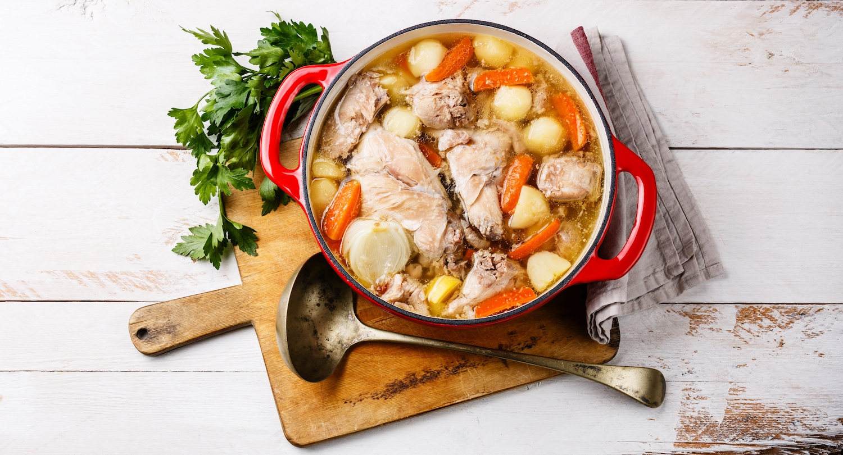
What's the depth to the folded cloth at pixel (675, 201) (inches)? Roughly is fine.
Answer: 20
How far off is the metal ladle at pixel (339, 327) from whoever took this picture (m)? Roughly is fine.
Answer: 0.51
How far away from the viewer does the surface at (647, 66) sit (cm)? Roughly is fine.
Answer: 56
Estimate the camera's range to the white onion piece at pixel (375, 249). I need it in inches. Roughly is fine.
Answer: 18
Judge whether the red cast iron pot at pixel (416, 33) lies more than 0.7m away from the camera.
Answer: No
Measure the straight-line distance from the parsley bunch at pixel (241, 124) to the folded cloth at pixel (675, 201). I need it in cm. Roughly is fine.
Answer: 40
